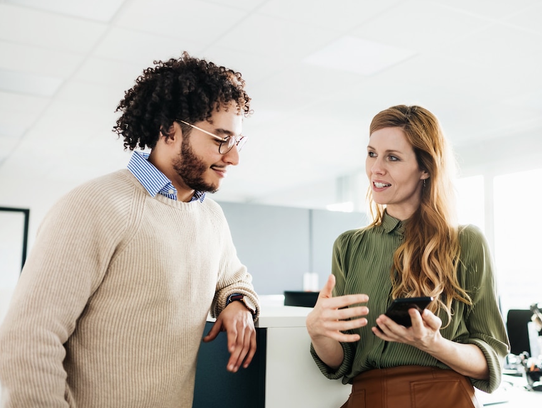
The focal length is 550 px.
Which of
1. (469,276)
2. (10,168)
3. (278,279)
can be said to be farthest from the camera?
(10,168)

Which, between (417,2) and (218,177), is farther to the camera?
(417,2)

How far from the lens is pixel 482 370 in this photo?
1.17 metres

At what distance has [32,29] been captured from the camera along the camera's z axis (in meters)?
3.32

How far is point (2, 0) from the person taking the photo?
2968 millimetres

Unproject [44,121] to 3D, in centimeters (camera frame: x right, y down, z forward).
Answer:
(-216, -79, 525)

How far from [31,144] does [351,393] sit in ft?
18.9

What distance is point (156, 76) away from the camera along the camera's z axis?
1322 millimetres

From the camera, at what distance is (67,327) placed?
100 centimetres

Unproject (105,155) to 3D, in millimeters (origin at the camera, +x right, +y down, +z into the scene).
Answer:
(-2022, -594, 6724)

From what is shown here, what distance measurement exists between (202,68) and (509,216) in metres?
5.12

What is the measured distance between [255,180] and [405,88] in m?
4.37

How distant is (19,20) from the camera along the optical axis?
3.20 meters

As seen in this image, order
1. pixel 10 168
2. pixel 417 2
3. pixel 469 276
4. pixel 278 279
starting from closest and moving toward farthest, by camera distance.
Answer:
pixel 469 276 → pixel 417 2 → pixel 278 279 → pixel 10 168

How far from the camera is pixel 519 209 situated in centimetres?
562

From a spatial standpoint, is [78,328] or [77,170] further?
[77,170]

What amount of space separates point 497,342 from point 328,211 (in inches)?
127

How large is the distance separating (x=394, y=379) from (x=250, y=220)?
274cm

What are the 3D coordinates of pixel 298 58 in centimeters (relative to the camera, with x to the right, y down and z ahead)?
(18, -99, 374)

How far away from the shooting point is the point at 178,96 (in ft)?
4.22

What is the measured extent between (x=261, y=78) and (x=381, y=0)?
141 cm

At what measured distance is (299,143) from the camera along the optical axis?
6.14m

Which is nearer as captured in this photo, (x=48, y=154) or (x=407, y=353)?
(x=407, y=353)
